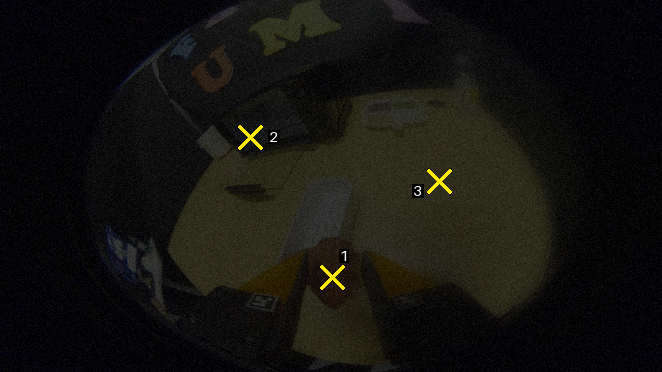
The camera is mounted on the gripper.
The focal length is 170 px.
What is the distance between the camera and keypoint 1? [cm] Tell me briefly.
The range from the camera to keypoint 1 is 11.9 cm.
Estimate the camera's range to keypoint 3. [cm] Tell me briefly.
Looking through the camera, keypoint 3 is about 22.2 cm away.
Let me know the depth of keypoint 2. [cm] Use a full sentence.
From the viewpoint of this photo, keypoint 2 is 48.4 cm away.
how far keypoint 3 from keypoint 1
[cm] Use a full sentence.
Measured point to point, keypoint 3 and keypoint 1 are 21.7 cm apart.
